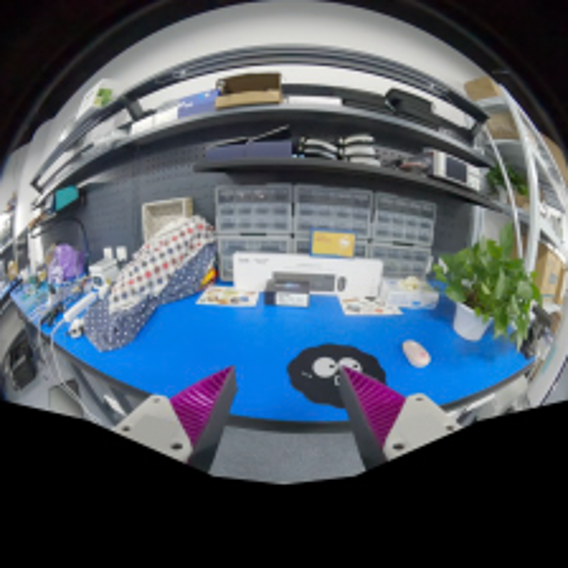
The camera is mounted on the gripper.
Q: Is the patterned bag @ (161, 267) out past 500 mm from the camera? (Y/N)
A: Y
Q: what depth is the point at (262, 439) at
(Unit: mm) Reply in plain English.
A: Depth: 976 mm.
Q: What's the depth of the blue table mat @ (242, 335) in this frame? (Unit: mm) Reply in plain English.
A: That's 566 mm.
Q: Quick one: depth of the small light-coloured mouse @ (417, 353)? (Unit: mm) Reply in plain English.
A: Depth: 439 mm.
Q: is the point at (391, 376) nearer to camera compared to the point at (303, 221)
(Y/N)
A: Y
Q: Tell me the distance from the camera to the box @ (333, 244). (Unit: mm) Reply in plain English.
A: Its depth is about 730 mm.
